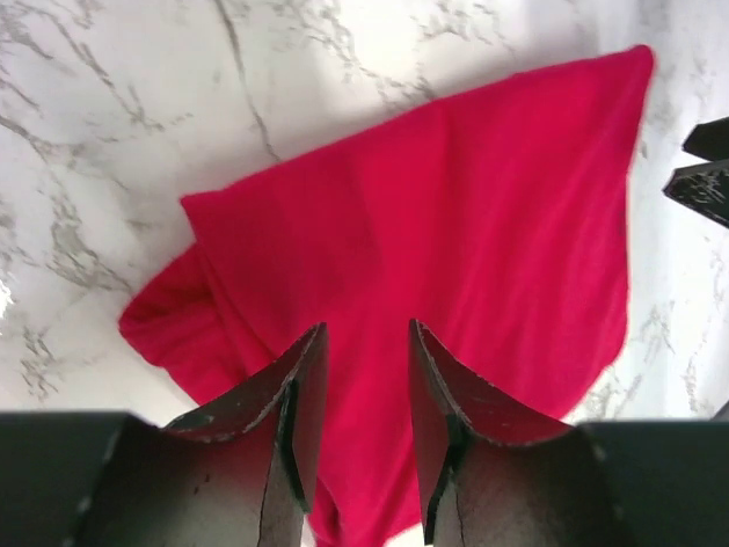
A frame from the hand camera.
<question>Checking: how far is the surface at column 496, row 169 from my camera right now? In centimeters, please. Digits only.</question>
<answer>20.2</answer>
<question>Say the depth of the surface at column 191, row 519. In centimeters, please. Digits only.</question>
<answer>4.7</answer>
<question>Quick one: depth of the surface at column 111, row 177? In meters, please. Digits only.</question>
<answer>0.143</answer>
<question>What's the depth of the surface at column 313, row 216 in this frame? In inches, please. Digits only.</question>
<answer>6.5</answer>
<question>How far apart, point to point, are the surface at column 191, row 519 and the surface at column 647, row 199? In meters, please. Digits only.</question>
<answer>0.346</answer>
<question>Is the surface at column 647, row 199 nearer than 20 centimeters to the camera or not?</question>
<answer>no</answer>
